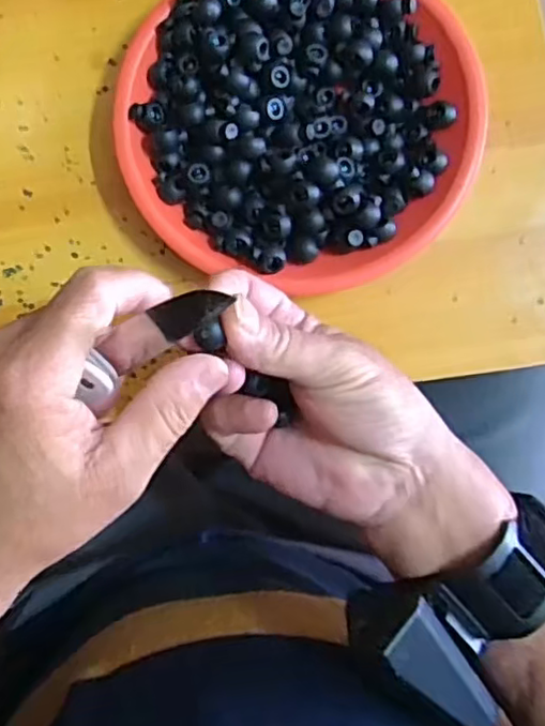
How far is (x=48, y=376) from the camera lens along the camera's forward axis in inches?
9.16

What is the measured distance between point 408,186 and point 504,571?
0.188 meters

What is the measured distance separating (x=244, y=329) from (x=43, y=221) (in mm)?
175

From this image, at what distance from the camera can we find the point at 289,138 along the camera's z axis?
36.4cm

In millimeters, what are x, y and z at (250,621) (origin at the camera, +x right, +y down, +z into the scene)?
(-15, 122, 352)

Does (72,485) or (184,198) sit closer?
(72,485)

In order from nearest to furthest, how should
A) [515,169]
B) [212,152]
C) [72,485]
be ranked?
[72,485]
[212,152]
[515,169]

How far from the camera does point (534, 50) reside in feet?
1.282

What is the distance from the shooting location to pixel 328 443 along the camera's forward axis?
1.036 ft

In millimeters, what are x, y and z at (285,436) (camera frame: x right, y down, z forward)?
(3, 31, 325)

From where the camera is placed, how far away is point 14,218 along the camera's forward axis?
37.9 centimetres

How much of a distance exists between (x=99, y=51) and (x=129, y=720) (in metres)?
0.349

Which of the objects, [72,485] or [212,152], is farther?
[212,152]

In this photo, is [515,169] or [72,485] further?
[515,169]

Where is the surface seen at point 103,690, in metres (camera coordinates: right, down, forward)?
(-0.080, 0.146, 0.323)

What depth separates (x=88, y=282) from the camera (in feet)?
0.798

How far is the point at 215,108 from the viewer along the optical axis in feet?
1.167

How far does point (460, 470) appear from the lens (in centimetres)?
32.4

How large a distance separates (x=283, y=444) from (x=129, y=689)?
0.421ft

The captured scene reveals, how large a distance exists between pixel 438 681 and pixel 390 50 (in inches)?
12.12

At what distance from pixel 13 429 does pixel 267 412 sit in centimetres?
11.2

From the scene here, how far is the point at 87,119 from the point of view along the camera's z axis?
1.249 ft

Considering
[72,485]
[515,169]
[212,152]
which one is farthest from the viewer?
[515,169]
